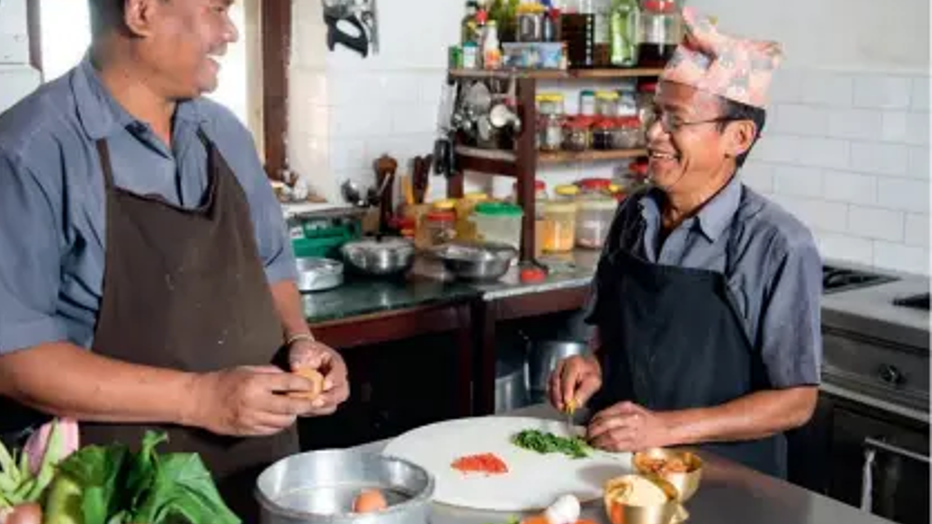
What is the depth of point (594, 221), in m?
4.934
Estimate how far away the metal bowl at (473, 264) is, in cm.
419.5
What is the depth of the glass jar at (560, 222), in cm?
482.4
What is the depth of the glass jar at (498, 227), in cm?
456.6
